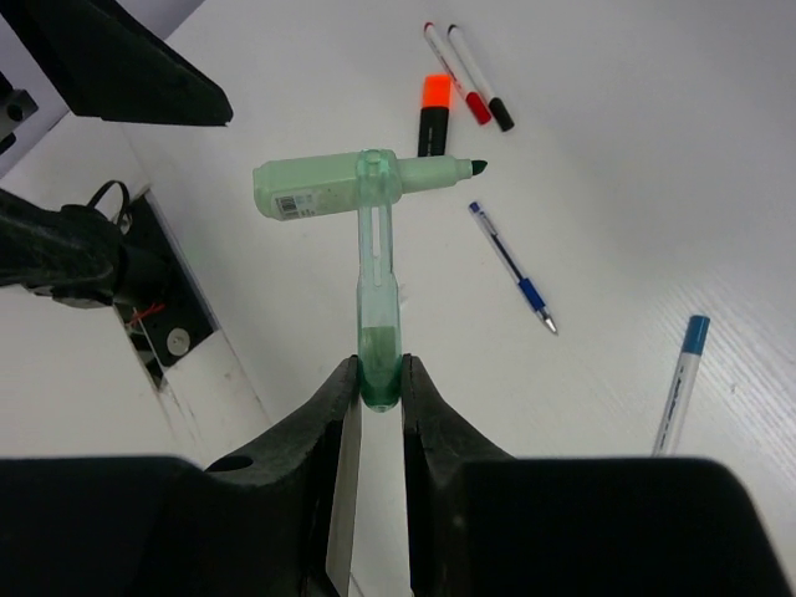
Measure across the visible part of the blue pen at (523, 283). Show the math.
True size ≈ 13.5 cm
Edge pixels: (471, 204), (556, 333)
Size in pixels = √((556 − 471)² + (333 − 204)²) = 154 px
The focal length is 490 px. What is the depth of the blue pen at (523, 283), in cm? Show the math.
Distance from the camera = focal length × true size / size in pixels = 490 × 13.5 / 154 = 43.0 cm
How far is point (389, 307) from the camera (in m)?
0.155
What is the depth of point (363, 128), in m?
0.493
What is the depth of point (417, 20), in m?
0.488
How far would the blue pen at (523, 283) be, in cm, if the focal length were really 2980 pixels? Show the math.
Distance from the camera = focal length × true size / size in pixels = 2980 × 13.5 / 154 = 261.2 cm
